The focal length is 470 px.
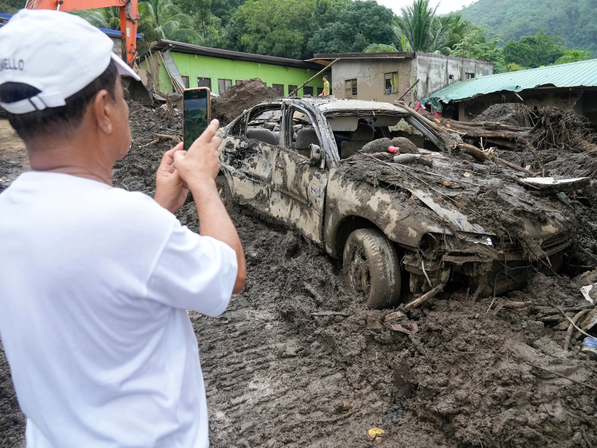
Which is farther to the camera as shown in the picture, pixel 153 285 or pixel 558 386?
pixel 558 386

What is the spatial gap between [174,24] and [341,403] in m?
32.8

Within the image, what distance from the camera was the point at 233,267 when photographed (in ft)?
3.36

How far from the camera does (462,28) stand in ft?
119

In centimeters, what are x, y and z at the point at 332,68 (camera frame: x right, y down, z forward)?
(181, -816, 2465)

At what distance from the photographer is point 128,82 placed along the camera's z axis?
46.2ft

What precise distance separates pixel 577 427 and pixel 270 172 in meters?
3.71

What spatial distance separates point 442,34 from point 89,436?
35.6m

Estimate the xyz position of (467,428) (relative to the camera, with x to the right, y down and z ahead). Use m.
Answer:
(0.93, 1.13, 2.58)

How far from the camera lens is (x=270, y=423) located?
282 cm

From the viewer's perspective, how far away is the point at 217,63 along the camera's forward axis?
25.0 metres

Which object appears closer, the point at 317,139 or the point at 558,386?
the point at 558,386

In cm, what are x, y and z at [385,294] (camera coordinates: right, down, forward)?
(70, 57, 376)

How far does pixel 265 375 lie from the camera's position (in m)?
3.31

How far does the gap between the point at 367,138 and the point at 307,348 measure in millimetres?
2753

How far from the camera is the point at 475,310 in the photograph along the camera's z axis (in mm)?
3434

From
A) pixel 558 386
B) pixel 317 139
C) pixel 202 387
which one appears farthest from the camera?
pixel 317 139

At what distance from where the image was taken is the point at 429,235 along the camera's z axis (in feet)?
11.4

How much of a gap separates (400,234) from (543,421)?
1550 mm

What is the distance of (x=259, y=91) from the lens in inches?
519

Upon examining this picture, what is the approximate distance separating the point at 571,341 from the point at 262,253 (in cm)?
313

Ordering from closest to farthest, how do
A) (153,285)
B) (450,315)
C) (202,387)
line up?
(153,285) → (202,387) → (450,315)
